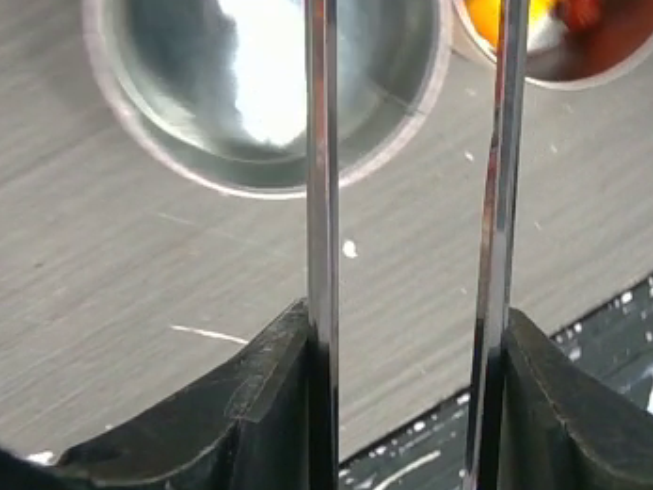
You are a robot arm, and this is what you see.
the surface at x=254, y=87 camera range ... 34.9 cm
the surface at x=610, y=172 camera range ... 40.5 cm
the surface at x=128, y=164 camera range ... 35.2 cm
